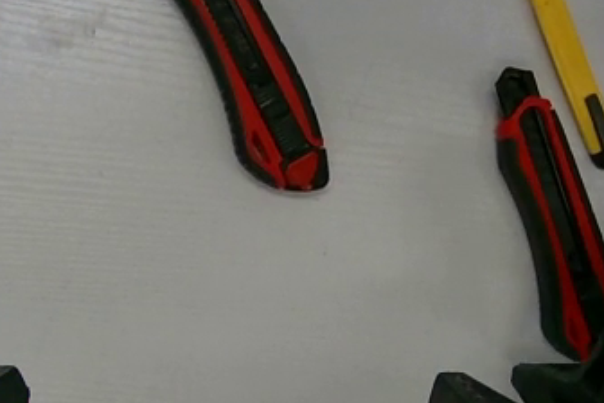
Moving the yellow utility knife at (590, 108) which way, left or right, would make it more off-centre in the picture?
right

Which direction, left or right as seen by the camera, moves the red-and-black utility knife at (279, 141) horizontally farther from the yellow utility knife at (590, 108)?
left

